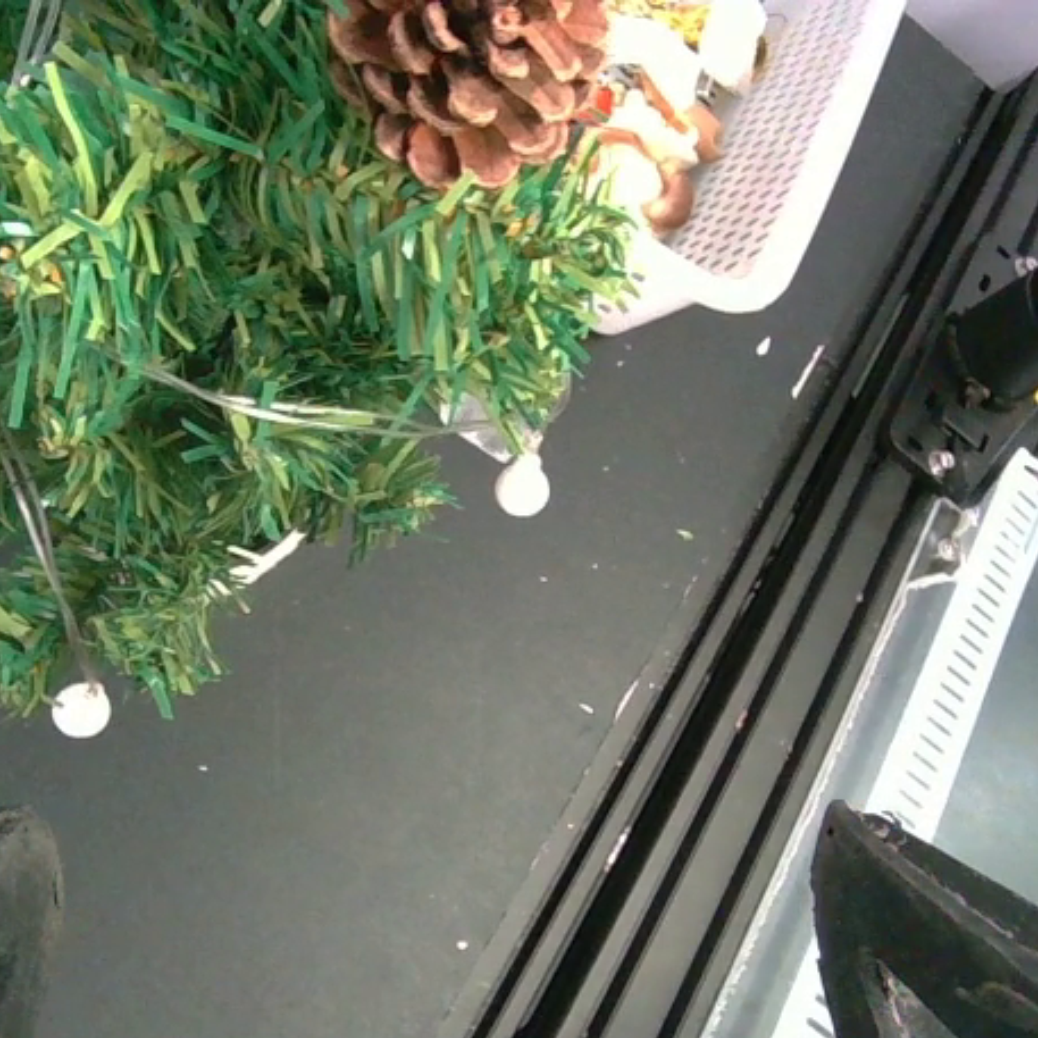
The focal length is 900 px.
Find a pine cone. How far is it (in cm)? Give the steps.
Position in the image: (471, 85)
Edges: (344, 94), (589, 94)
Size in pixels = 589 - 344 = 245 px
Physical size ≈ 3.7 cm
Distance from the camera = focal length × physical size / size in pixels = 900 × 3.7 / 245 = 13.6 cm
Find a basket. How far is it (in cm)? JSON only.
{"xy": [734, 260], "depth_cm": 40.6}
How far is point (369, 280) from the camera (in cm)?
15.2
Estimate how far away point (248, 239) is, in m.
0.194
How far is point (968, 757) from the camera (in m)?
0.460
